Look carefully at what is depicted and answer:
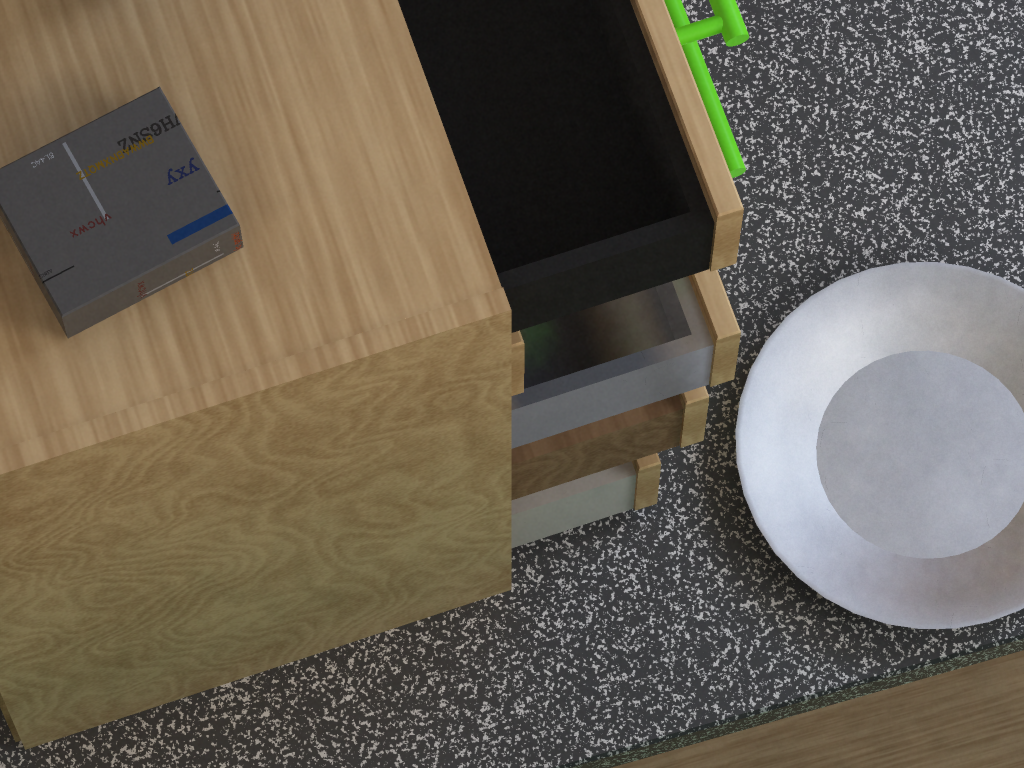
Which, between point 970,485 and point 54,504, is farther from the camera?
point 970,485

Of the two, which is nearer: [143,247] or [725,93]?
[143,247]

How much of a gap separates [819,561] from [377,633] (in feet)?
0.74

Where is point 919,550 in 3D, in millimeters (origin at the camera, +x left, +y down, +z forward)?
(-208, 85, 2271)

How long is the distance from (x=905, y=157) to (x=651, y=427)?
0.908 ft

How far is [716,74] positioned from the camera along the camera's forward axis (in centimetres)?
235.8

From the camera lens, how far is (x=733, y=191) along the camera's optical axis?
1893 millimetres

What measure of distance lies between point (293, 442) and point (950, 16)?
59.1 cm

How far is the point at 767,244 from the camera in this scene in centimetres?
232.8

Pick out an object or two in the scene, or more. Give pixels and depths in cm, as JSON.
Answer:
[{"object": "box", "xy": [115, 212], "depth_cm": 184.6}]

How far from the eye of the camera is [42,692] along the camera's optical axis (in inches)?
84.91

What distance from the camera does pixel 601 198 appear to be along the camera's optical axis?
6.444ft

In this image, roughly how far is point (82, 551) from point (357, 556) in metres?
0.19

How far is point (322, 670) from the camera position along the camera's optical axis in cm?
225.5

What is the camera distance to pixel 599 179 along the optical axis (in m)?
1.97

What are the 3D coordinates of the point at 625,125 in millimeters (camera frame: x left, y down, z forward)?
(-50, -115, 1975)

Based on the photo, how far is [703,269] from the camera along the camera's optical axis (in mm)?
1955

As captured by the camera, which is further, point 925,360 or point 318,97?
point 925,360
